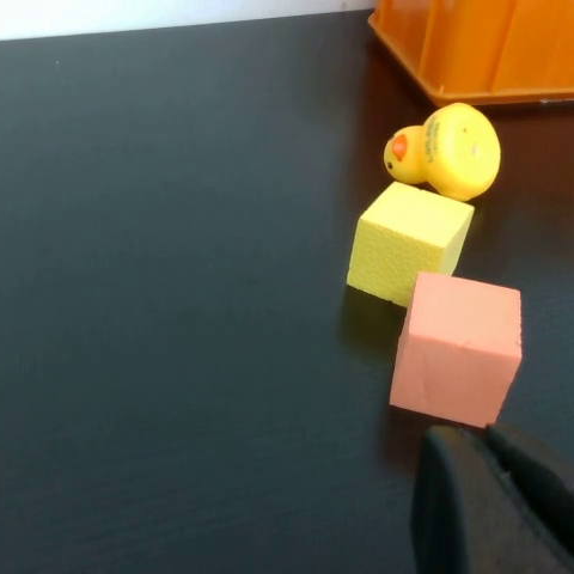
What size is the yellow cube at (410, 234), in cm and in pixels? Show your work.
True size ≈ 4.6 cm
Endpoints: (389, 300), (424, 192)
Size in pixels = √((424 - 389)² + (300 - 192)²) = 114 px
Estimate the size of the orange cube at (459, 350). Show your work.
True size ≈ 4.7 cm
Endpoints: (443, 418), (477, 282)
Size in pixels = √((477 - 443)² + (418 - 282)²) = 140 px
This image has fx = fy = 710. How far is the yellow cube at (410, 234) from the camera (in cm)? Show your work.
Depth = focal length × true size / size in pixels = 710 × 4.6 / 114 = 28.6 cm
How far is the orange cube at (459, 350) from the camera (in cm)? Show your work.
Depth = focal length × true size / size in pixels = 710 × 4.7 / 140 = 23.8 cm
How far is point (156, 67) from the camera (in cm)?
46.5
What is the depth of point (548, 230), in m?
0.32
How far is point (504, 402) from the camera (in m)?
0.25
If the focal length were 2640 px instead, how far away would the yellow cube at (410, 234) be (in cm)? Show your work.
Depth = focal length × true size / size in pixels = 2640 × 4.6 / 114 = 106.5 cm
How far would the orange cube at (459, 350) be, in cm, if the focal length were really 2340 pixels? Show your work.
Depth = focal length × true size / size in pixels = 2340 × 4.7 / 140 = 78.6 cm
